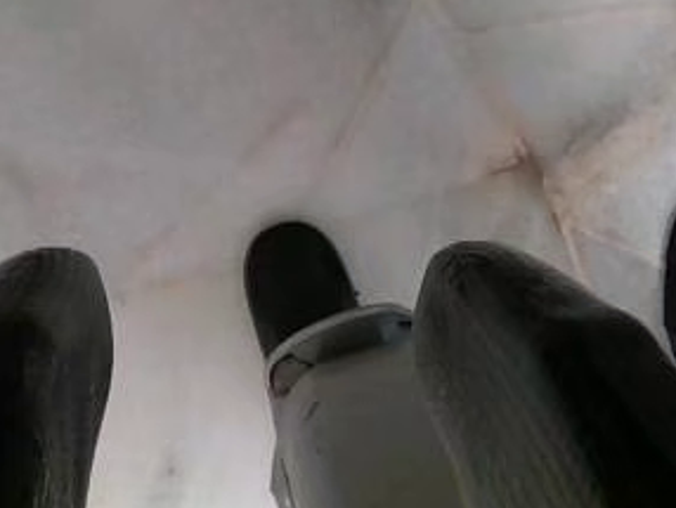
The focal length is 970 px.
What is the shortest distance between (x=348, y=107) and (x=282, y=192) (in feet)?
0.238

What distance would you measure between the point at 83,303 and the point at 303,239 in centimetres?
56.5

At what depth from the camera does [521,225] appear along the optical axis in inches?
26.80

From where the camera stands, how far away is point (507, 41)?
672mm

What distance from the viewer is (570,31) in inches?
26.62

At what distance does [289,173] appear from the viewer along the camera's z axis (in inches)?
26.17

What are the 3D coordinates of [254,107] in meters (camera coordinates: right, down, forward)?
(-0.057, -0.099, 0.660)

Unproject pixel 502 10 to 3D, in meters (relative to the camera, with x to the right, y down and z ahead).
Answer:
(0.108, -0.163, 0.671)

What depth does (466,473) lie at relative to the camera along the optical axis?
0.094 metres

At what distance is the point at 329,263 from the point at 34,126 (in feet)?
0.729

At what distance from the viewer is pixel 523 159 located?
67.8cm

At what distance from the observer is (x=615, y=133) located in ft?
2.241

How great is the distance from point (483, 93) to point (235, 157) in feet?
0.564

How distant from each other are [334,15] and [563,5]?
153 millimetres

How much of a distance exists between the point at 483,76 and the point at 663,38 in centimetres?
12.1

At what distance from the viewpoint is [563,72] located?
677 mm

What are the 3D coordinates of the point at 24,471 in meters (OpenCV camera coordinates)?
(-0.021, 0.015, 0.064)

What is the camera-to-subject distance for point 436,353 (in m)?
0.101
